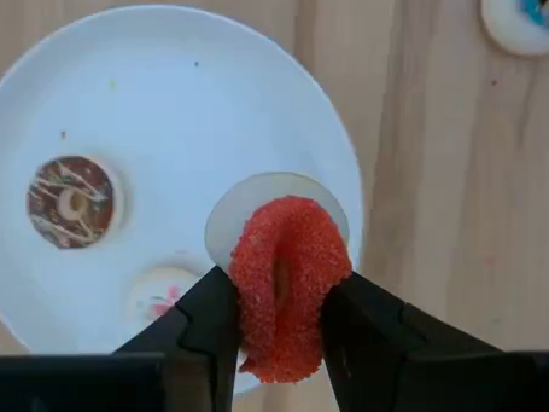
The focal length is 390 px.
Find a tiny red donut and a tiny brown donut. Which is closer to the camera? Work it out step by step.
Tiny red donut: at (287, 284), depth ~ 9.3 cm
Tiny brown donut: at (74, 203), depth ~ 19.5 cm
Depths: 9.3 < 19.5
Closer to the camera: tiny red donut
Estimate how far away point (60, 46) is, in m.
0.186
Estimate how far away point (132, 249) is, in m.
0.210
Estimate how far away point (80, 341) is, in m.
0.214
